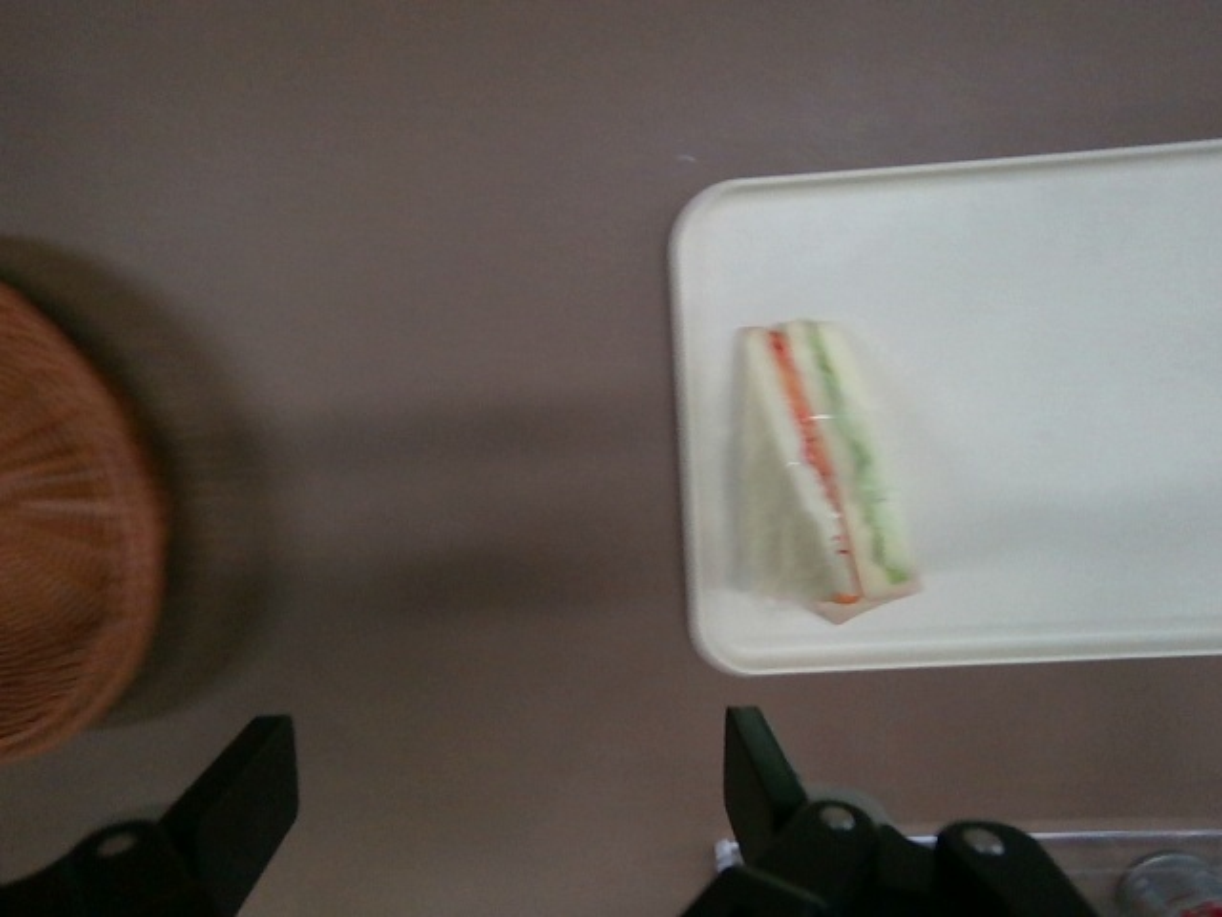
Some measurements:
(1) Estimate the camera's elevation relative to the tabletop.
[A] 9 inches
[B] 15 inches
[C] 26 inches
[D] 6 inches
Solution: B
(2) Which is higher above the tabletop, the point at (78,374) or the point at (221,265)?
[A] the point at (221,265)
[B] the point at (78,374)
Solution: B
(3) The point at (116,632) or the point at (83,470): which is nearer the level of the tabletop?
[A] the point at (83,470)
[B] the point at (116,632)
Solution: A
